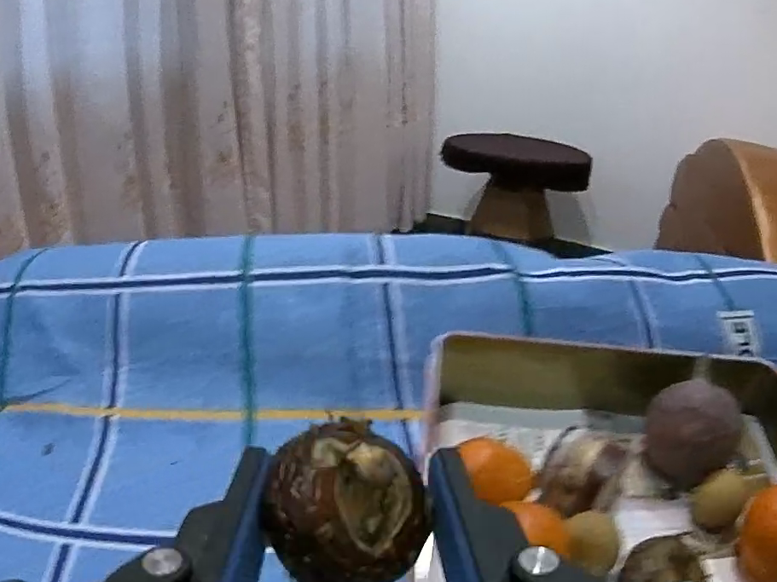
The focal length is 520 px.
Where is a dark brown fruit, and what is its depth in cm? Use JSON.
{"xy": [344, 508], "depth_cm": 9.7}
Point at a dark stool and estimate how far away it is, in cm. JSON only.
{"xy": [524, 169], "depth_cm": 177.0}
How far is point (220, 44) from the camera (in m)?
1.11
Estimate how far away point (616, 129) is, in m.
2.03
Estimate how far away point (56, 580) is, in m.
0.17
